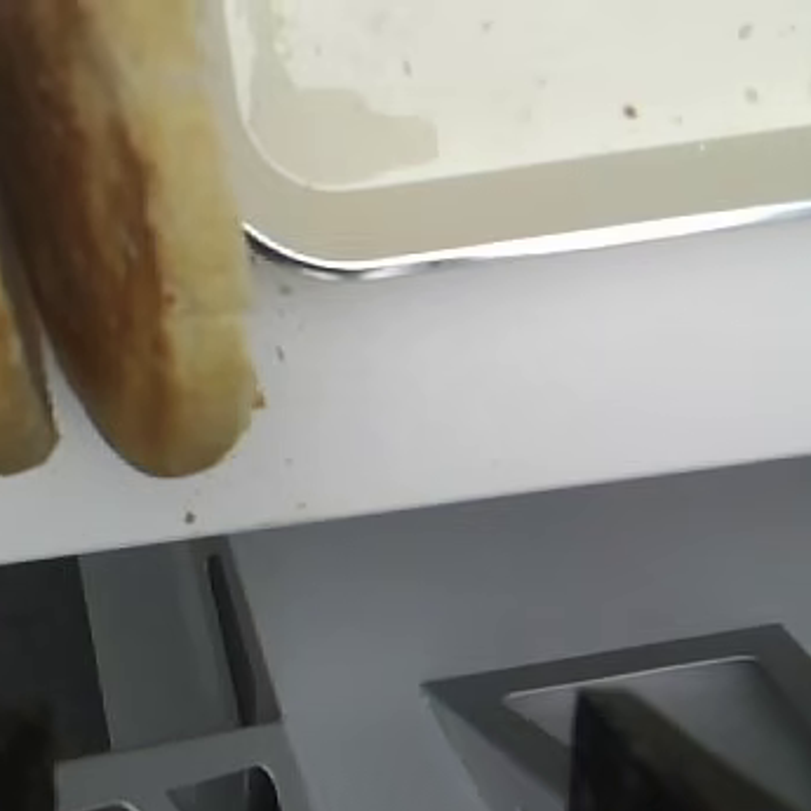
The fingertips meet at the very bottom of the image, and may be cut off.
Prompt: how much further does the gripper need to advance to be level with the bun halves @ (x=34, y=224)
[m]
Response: Around 0.081 metres

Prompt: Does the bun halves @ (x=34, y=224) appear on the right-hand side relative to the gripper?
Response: Nope

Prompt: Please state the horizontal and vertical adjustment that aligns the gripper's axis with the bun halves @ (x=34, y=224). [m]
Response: 0.042 metres left, 0.046 metres up

